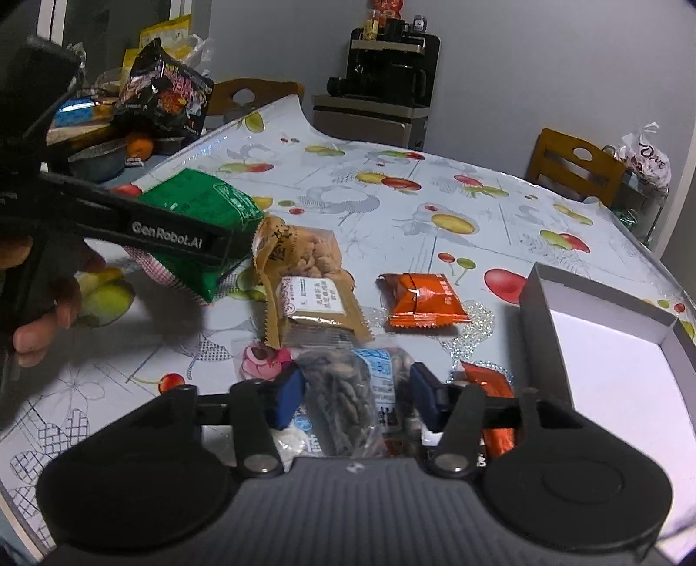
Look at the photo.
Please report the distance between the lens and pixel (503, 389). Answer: 6.5 in
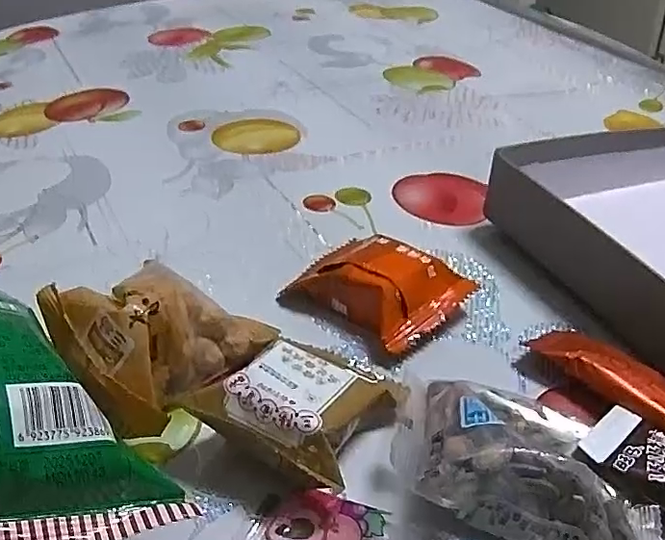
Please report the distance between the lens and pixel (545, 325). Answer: 12.0 in
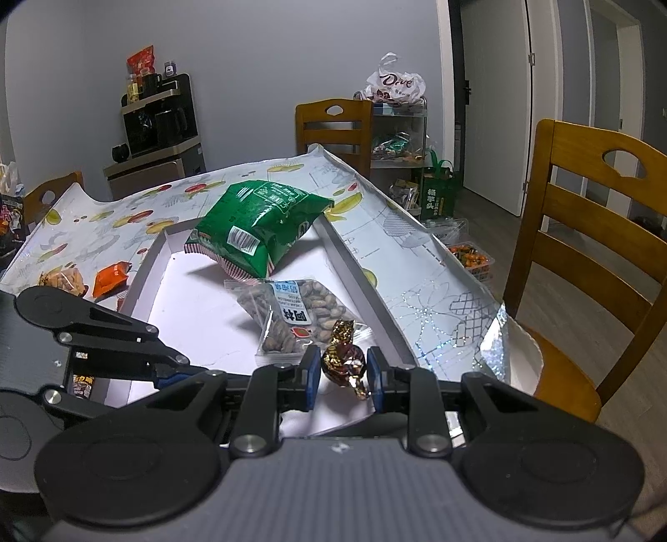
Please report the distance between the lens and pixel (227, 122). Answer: 53.3 in
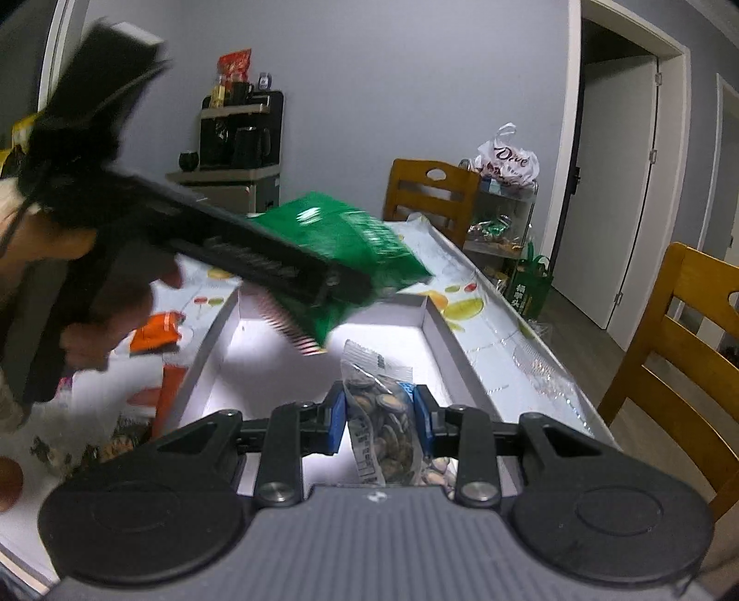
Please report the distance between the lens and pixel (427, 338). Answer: 12.8 in
